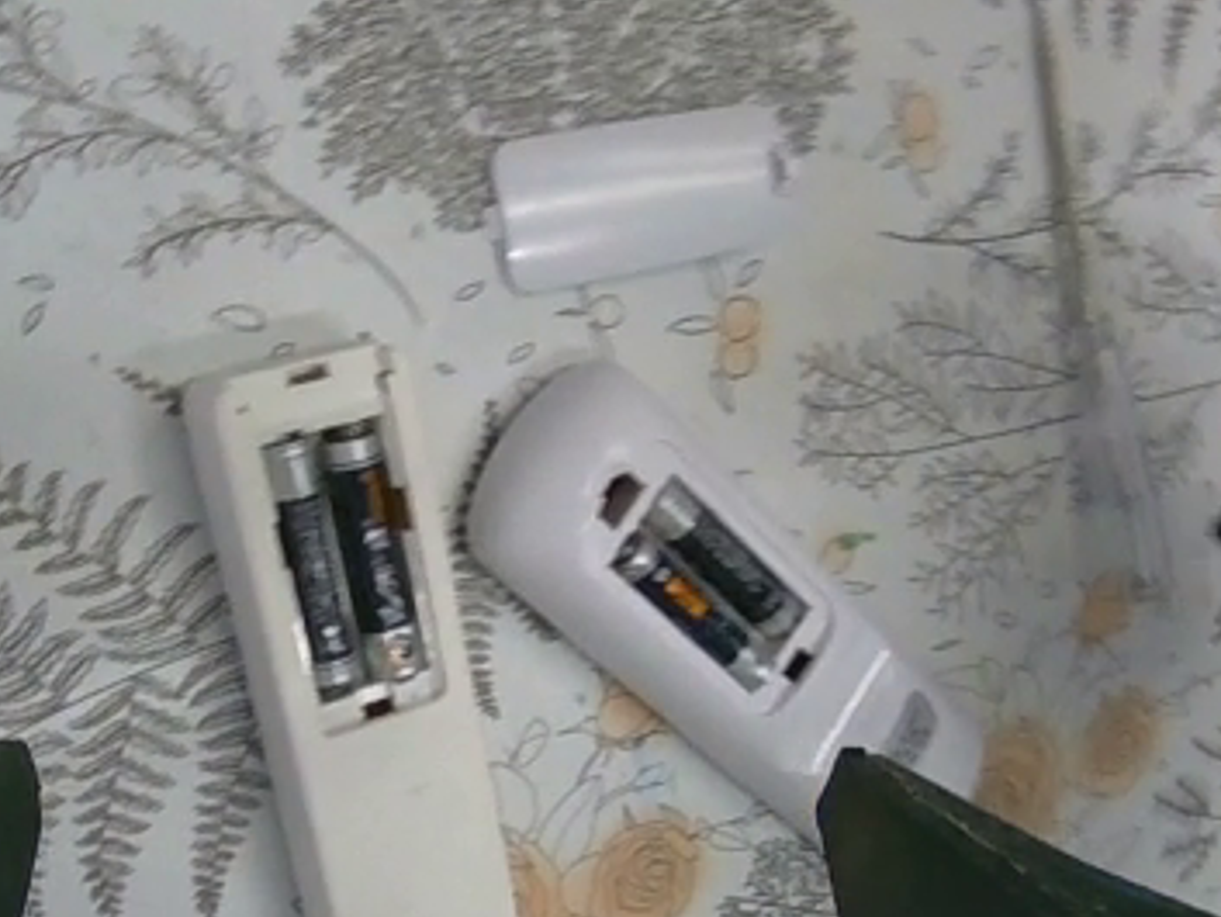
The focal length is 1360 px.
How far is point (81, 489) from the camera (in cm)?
22.3
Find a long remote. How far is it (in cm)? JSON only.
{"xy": [389, 884], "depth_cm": 23.9}
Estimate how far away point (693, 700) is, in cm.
26.8
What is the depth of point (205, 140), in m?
0.221
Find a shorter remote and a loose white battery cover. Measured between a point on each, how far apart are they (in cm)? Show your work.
Shorter remote: pixel (748, 659), depth ~ 26.6 cm
Loose white battery cover: pixel (634, 192), depth ~ 25.0 cm
Gap in the image plane ~ 9.0 cm
Depth gap = 26.6 - 25.0 = 1.6 cm
Total distance = sqrt(gap in the image plane**2 + depth gap**2) = sqrt(9.0**2 + 1.6**2) = 9.1 cm
